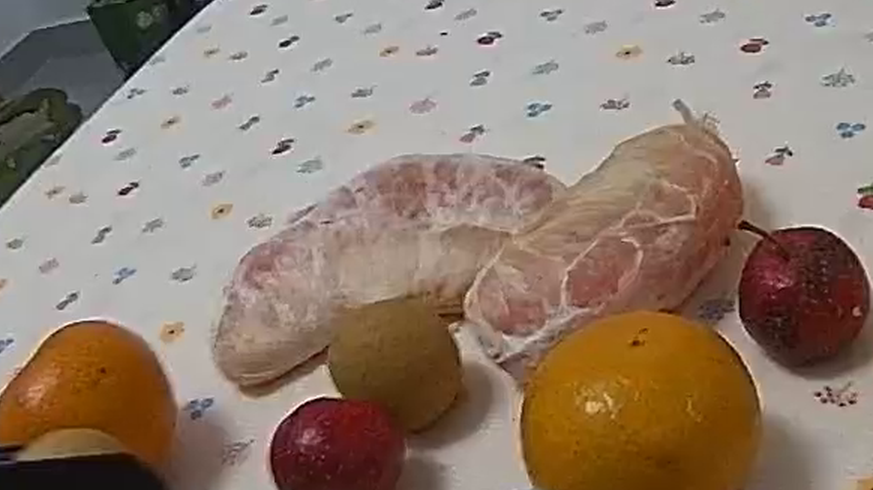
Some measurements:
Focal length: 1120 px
I'd like to know the width of the tan round fruit at pixel (392, 351).
around 2.5 cm

dist the small orange fruit at pixel (92, 370) to the tan round fruit at pixel (392, 351)?
around 6.2 cm

